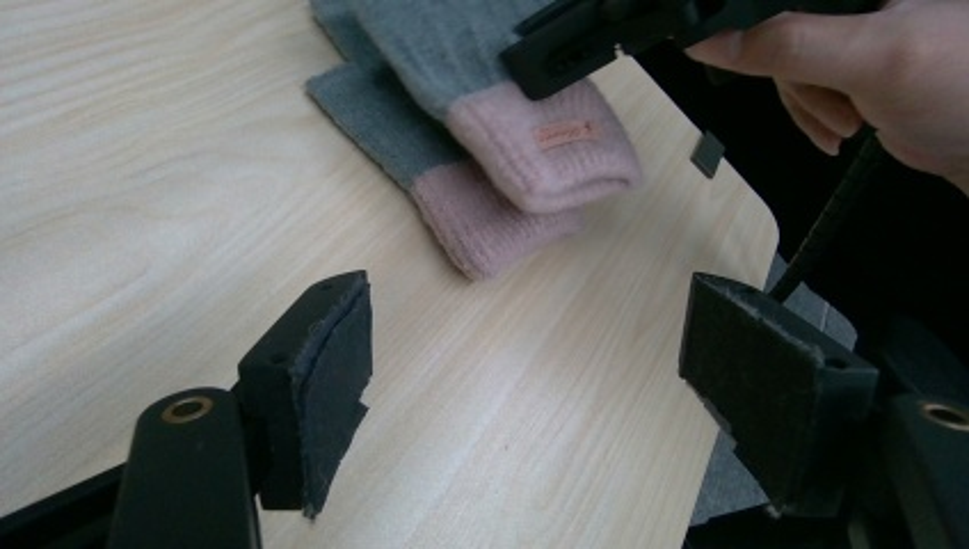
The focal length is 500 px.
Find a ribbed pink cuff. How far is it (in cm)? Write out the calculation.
Position in the image: (549, 145)
Opposite edges: (526, 99), (566, 208)
Span in pixels = sqrt((566 - 526)^2 + (208 - 99)^2) = 116 px
Real span: about 4.7 cm
Distance = focal length * real span / span in pixels = 500 * 4.7 / 116 = 20.3 cm
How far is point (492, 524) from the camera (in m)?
0.181
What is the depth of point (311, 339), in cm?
7.5
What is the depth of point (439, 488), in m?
0.178
